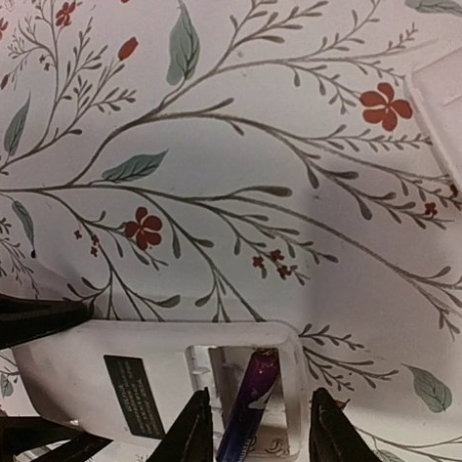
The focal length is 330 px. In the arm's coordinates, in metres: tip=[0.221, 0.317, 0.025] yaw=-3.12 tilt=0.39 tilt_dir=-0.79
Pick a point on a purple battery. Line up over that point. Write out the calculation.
Purple battery: pixel (261, 375)
Going straight down, the gripper lands at: (261, 399)
Gap right in the image ≈ 0.000 m
Gap up in the image ≈ 0.007 m
Image right, in the arm's axes = (cos(yaw), sin(yaw)) = (cos(-3.12), sin(-3.12)) = (-1.000, -0.022)
Image up, in the arm's axes = (-sin(yaw), cos(yaw)) = (0.022, -1.000)
Move = gap right × image right + gap up × image up = 0.000 × (-1.000, -0.022) + 0.007 × (0.022, -1.000) = (0.000, -0.007) m
Goal = tip + move = (0.221, 0.317) + (0.000, -0.007) = (0.221, 0.310) m
Length of the move = √(0.000² + (-0.007)²) = 0.007 m
Lined up before the move (within 0.02 m)? 0.007 < 0.02, so yes
